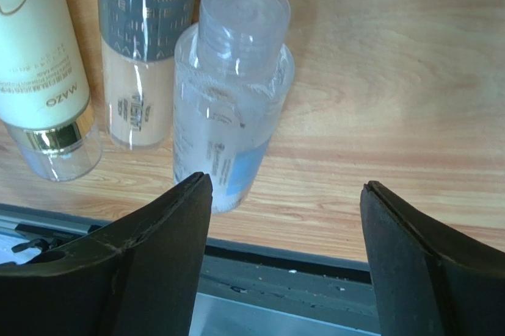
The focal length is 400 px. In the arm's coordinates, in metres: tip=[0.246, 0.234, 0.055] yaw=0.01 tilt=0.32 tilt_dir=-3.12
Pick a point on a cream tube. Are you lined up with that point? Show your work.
Cream tube: pixel (1, 21)
Where the gripper would land: (315, 104)
Gap right in the image ≈ -0.102 m
Gap up in the image ≈ 0.050 m
Image right, in the arm's axes = (cos(yaw), sin(yaw)) = (cos(0.01), sin(0.01)) = (1.000, 0.010)
Image up, in the arm's axes = (-sin(yaw), cos(yaw)) = (-0.010, 1.000)
Move = gap right * image right + gap up * image up = -0.102 * (1.000, 0.010) + 0.050 * (-0.010, 1.000) = (-0.102, 0.049) m
Goal = tip + move = (0.246, 0.234) + (-0.102, 0.049) = (0.144, 0.283) m
Distance to move = sqrt((-0.102)^2 + 0.049^2) = 0.113 m
Lined up (within 0.02 m)? 0.113 >= 0.02, so no
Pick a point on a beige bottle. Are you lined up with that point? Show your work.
Beige bottle: pixel (140, 58)
Where the gripper would land: (315, 104)
Gap right in the image ≈ -0.059 m
Gap up in the image ≈ 0.037 m
Image right, in the arm's axes = (cos(yaw), sin(yaw)) = (cos(0.01), sin(0.01)) = (1.000, 0.010)
Image up, in the arm's axes = (-sin(yaw), cos(yaw)) = (-0.010, 1.000)
Move = gap right * image right + gap up * image up = -0.059 * (1.000, 0.010) + 0.037 * (-0.010, 1.000) = (-0.059, 0.036) m
Goal = tip + move = (0.246, 0.234) + (-0.059, 0.036) = (0.187, 0.270) m
Distance to move = sqrt((-0.059)^2 + 0.036^2) = 0.069 m
Lined up (within 0.02 m)? 0.069 >= 0.02, so no
